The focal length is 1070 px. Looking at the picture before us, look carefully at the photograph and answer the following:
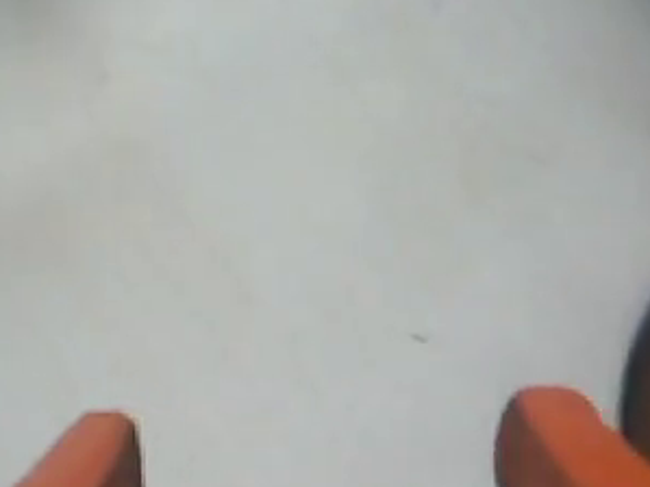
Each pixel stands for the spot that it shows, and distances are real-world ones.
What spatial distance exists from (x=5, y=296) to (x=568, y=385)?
0.111 meters

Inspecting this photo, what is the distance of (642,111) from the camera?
0.197m

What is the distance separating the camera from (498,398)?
20.3cm

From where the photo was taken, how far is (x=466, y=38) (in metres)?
0.201

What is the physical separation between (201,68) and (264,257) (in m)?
0.039

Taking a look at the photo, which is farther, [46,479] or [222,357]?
[222,357]

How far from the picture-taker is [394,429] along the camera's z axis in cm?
20.6

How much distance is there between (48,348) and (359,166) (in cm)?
7.2

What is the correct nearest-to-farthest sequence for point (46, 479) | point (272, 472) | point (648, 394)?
point (46, 479)
point (648, 394)
point (272, 472)

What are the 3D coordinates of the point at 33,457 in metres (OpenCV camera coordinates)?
(-0.058, 0.042, 0.214)

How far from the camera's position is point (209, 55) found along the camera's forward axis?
0.679 feet

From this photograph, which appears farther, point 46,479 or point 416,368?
point 416,368

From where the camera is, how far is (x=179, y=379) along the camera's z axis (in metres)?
0.211

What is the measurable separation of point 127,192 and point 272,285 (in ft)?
0.112

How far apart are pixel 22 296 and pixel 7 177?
0.024m

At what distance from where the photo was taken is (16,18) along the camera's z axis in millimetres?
211

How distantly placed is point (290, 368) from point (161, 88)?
60 mm

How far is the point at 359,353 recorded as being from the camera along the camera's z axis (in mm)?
206

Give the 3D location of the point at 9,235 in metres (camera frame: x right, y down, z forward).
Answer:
(-0.063, -0.002, 0.214)

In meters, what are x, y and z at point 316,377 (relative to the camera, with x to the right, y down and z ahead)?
(-0.002, 0.026, 0.207)

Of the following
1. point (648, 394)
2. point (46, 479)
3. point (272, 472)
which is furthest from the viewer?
point (272, 472)

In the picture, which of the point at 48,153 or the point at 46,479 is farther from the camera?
the point at 48,153

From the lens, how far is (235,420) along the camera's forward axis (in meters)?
0.210
